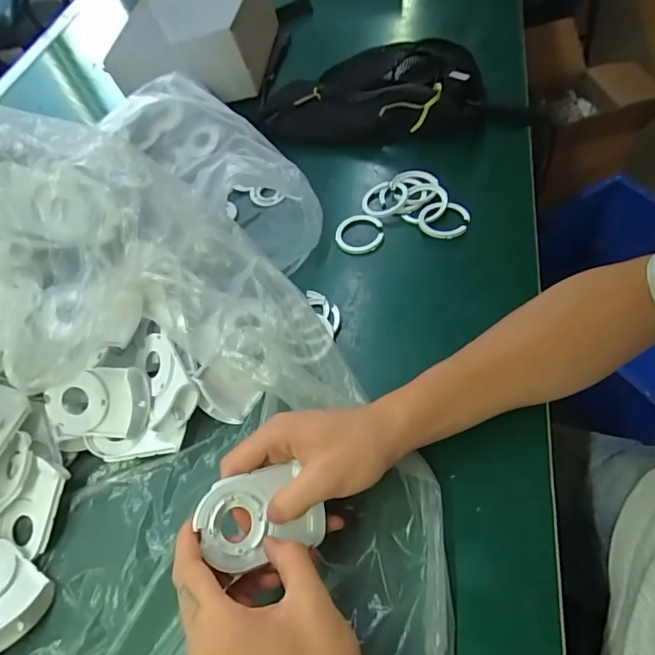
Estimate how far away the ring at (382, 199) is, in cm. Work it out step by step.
Edge pixels: (362, 199), (406, 199)
Actual span ≈ 4.8 cm
Span in pixels = 406 - 362 = 44 px
Focal length ≈ 470 px
Depth = focal length * actual span / span in pixels = 470 * 4.8 / 44 = 51.3 cm
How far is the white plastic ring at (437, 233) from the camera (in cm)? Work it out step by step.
Edge pixels: (416, 220), (470, 220)
Actual span ≈ 5.5 cm
Span in pixels = 470 - 416 = 54 px
Depth = focal length * actual span / span in pixels = 470 * 5.5 / 54 = 47.9 cm
